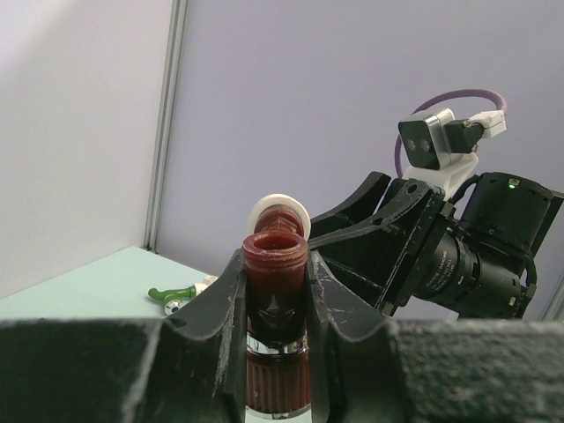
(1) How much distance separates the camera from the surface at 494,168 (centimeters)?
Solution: Roughly 73.1 cm.
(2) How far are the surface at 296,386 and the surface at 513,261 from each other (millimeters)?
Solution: It comes to 235 mm.
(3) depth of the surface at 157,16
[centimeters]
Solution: 80.2 cm, roughly.
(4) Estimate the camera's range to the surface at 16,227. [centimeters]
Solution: Somewhere near 63.1 cm.
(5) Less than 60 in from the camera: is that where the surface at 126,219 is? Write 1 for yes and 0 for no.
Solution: 1
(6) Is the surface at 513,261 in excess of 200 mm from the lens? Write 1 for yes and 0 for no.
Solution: 1
